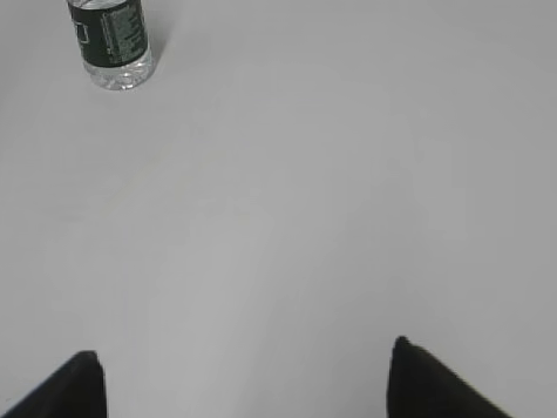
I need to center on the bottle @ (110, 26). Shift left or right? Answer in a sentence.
With the gripper as reference, the bottle @ (110, 26) sits to the left.
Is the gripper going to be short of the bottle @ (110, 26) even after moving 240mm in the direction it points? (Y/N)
Y
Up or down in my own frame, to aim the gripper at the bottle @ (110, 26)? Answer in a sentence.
To aim directly at the bottle @ (110, 26), the end effector must shift, in its own frame, up.
